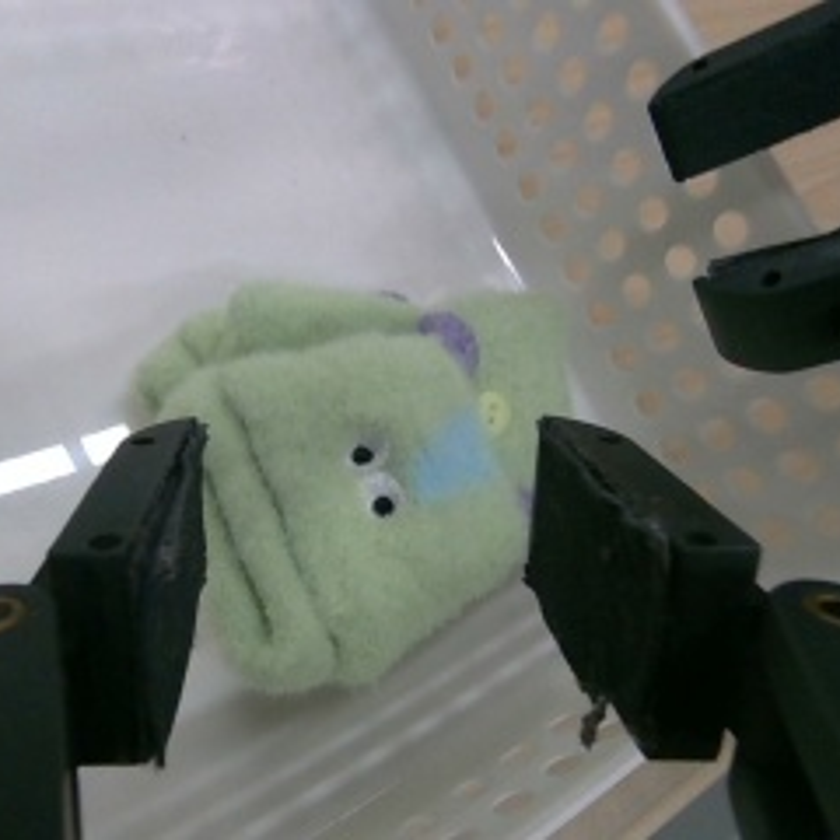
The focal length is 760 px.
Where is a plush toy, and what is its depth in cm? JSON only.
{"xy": [369, 400], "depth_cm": 15.4}
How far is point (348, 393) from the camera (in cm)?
15.2
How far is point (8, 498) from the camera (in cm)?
17.8
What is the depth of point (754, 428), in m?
0.201
